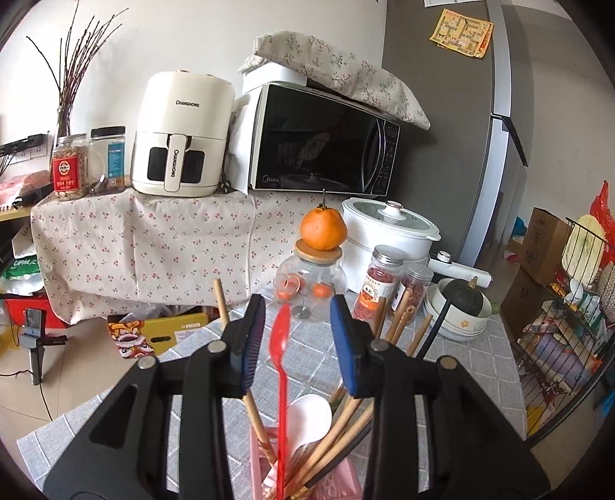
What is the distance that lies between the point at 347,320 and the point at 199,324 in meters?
0.550

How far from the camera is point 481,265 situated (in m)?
0.707

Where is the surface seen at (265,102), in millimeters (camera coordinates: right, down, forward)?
(-66, -290, 426)

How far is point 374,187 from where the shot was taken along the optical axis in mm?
681

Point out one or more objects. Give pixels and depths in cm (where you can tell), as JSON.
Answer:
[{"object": "wire rack", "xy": [557, 346]}, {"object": "white spoon", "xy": [311, 415], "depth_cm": 13.3}, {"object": "pink holder", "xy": [338, 480]}, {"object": "red spoon", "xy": [280, 338]}]

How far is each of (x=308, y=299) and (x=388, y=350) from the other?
40.3 centimetres

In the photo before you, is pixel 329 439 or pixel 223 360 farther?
pixel 329 439

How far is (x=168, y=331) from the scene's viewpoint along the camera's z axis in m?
0.500

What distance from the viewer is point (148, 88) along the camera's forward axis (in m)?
0.373

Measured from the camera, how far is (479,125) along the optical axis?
52.3cm

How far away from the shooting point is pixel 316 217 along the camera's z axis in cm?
37.3

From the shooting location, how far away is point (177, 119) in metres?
0.401

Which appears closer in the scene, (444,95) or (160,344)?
(160,344)

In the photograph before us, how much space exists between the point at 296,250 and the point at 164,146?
0.351 meters

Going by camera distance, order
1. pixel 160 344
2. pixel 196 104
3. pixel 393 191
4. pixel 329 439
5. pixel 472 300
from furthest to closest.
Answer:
pixel 393 191, pixel 160 344, pixel 196 104, pixel 472 300, pixel 329 439

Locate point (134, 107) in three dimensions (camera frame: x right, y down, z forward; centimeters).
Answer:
(-50.8, -42.3, 51.9)

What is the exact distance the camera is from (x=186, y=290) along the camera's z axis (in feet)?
1.710

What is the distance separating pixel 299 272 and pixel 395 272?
16.5 centimetres
